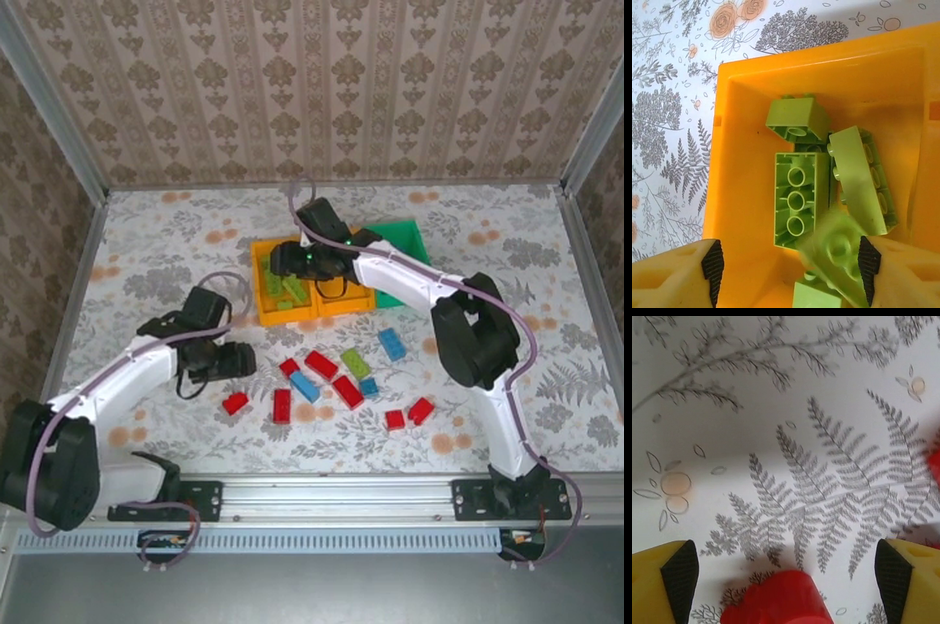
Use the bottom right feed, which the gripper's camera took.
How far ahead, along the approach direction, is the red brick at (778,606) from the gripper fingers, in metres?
Around 0.014 metres.
